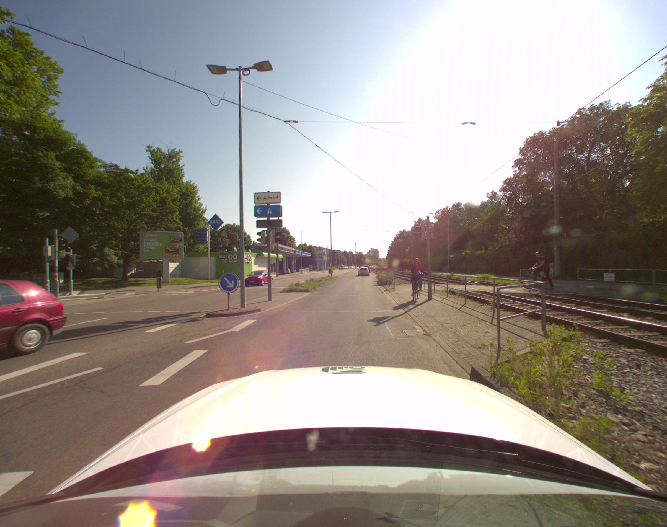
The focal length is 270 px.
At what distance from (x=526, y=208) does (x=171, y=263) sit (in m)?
47.5

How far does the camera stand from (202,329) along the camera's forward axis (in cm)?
664

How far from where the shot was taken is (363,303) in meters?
11.0

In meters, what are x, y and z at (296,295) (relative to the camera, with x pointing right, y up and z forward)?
(-1.86, -1.63, 13.88)

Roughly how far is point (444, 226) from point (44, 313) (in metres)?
64.2

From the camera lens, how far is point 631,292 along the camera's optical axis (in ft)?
34.5

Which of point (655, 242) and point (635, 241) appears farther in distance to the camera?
point (635, 241)

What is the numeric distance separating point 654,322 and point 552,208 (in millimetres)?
22373

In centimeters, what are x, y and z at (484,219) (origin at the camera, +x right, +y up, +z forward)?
(2426, 688, 4250)

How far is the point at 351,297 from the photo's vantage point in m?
13.0

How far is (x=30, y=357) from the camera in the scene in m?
4.83

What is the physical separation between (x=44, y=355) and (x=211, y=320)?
343 cm

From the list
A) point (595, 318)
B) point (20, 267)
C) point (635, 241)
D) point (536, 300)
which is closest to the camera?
point (595, 318)

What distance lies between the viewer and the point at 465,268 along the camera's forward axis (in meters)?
38.6

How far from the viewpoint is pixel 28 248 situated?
69.5ft

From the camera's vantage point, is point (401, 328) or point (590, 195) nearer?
point (401, 328)

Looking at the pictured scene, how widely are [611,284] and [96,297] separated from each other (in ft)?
76.0

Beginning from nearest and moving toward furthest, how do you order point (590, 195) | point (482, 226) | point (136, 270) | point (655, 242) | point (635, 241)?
point (655, 242) → point (635, 241) → point (590, 195) → point (136, 270) → point (482, 226)

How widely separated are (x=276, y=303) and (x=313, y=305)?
5.56 feet

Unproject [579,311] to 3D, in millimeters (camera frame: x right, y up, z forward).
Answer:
(7290, -1393, 7748)

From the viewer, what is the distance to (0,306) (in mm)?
4884

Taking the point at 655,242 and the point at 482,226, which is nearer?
the point at 655,242

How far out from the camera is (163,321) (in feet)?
25.5
